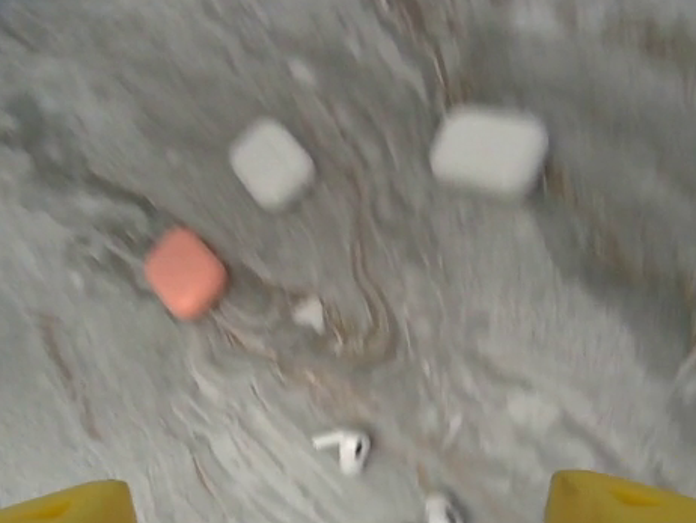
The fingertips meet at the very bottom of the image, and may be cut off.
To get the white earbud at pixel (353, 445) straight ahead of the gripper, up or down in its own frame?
down
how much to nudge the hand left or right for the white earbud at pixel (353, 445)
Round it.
right by 1 cm
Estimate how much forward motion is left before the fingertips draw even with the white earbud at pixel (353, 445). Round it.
16 cm
